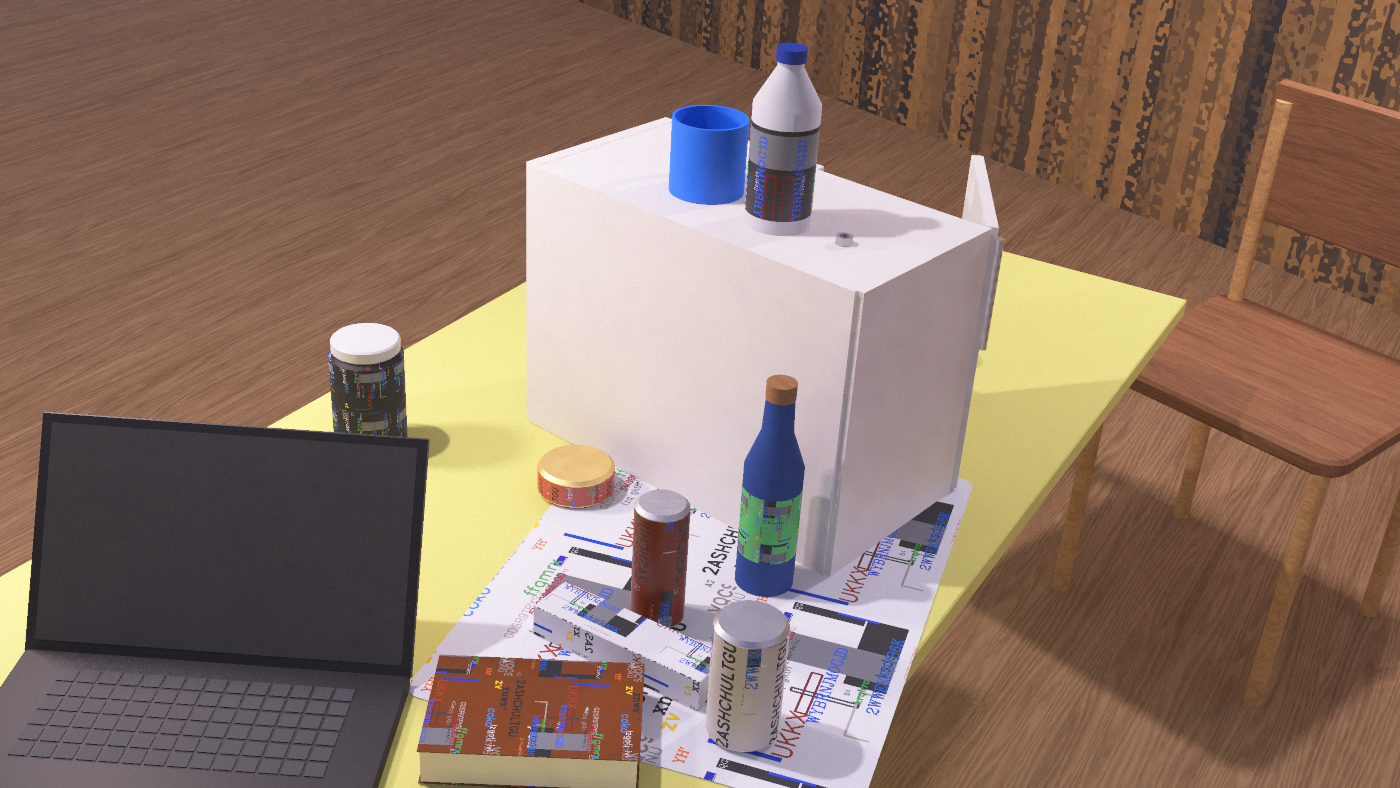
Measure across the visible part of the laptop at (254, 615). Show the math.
Actual size ~ 35.2 cm
Endpoints: (29, 600), (415, 627)
Size in the image = sqrt((415 - 29)**2 + (627 - 600)**2) = 387 px
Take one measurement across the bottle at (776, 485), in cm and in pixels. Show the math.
Actual size ~ 5.9 cm
Endpoints: (742, 482), (802, 488)
Size in the image = sqrt((802 - 742)**2 + (488 - 482)**2) = 60 px
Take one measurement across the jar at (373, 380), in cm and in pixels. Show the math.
Actual size ~ 8.0 cm
Endpoints: (330, 382), (404, 379)
Size in the image = sqrt((404 - 330)**2 + (382 - 379)**2) = 74 px
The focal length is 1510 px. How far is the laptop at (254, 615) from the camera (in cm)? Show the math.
Depth = focal length * actual size / size in the image = 1510 * 35.2 / 387 = 137.3 cm
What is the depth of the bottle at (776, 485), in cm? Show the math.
Depth = focal length * actual size / size in the image = 1510 * 5.9 / 60 = 148.5 cm
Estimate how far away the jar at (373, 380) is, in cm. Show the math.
Depth = focal length * actual size / size in the image = 1510 * 8.0 / 74 = 163.2 cm
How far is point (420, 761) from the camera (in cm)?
126.1
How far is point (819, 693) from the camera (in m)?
1.401
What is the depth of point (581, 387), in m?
1.718
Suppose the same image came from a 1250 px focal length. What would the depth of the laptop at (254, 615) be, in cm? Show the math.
Depth = focal length * actual size / size in the image = 1250 * 35.2 / 387 = 113.7 cm
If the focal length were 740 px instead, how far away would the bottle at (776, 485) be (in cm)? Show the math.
Depth = focal length * actual size / size in the image = 740 * 5.9 / 60 = 72.8 cm
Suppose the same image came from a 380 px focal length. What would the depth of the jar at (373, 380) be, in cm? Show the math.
Depth = focal length * actual size / size in the image = 380 * 8.0 / 74 = 41.1 cm
